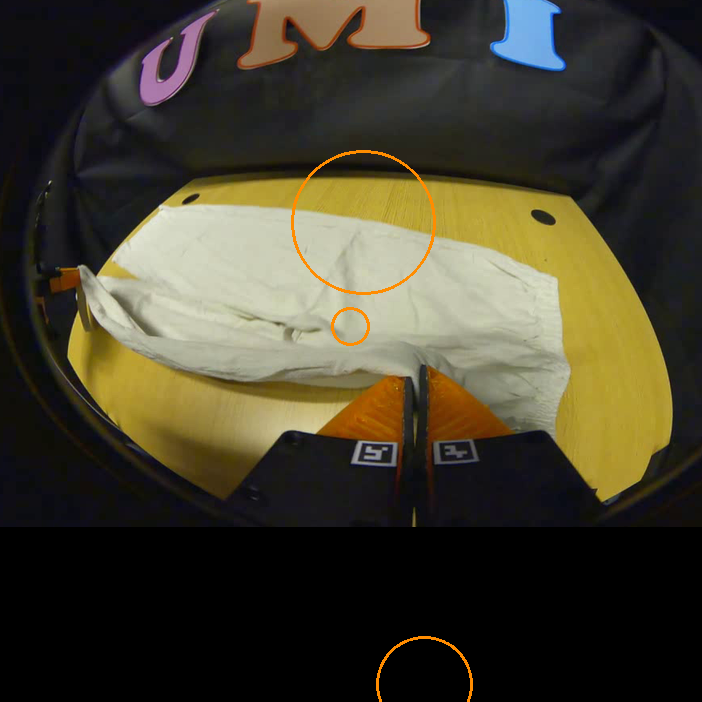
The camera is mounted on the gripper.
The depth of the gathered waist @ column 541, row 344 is 20 cm.
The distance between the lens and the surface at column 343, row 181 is 52 cm.
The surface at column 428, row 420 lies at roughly 9 cm from the camera.
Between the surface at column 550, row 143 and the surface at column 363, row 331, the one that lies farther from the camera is the surface at column 550, row 143.
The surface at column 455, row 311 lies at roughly 25 cm from the camera.
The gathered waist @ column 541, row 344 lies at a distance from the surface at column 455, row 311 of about 10 cm.
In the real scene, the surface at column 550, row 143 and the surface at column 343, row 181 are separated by 45 cm, point to point.
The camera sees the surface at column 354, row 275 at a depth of 31 cm.
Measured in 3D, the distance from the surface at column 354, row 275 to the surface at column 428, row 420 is 23 cm.
